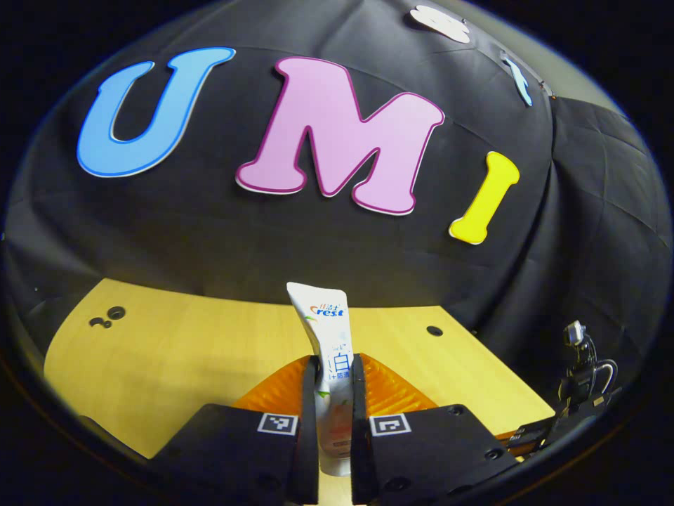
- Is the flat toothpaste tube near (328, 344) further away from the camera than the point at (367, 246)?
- No
